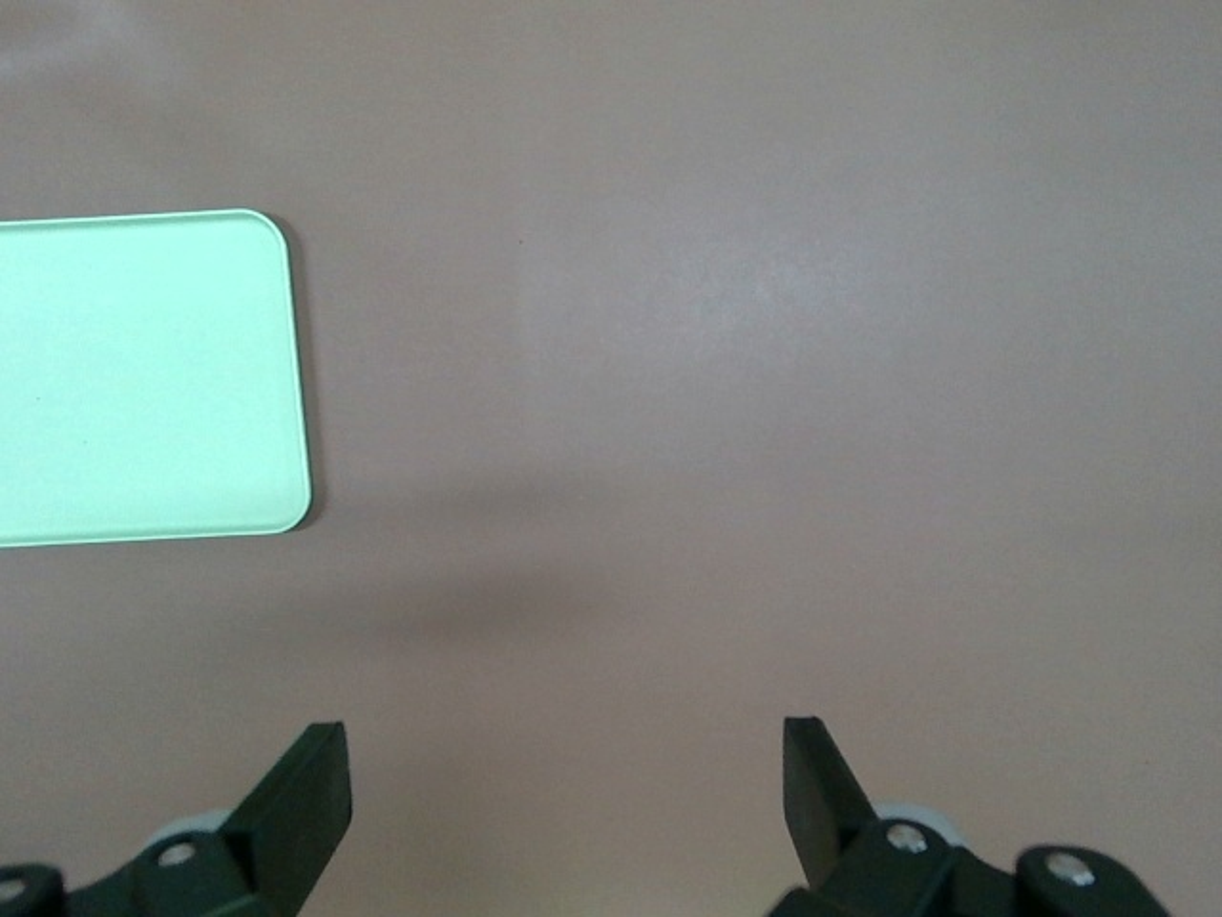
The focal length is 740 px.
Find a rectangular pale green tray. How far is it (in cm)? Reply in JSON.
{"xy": [155, 425], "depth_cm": 61.7}
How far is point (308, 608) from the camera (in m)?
0.640
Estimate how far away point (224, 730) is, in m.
0.654
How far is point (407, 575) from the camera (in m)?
0.635
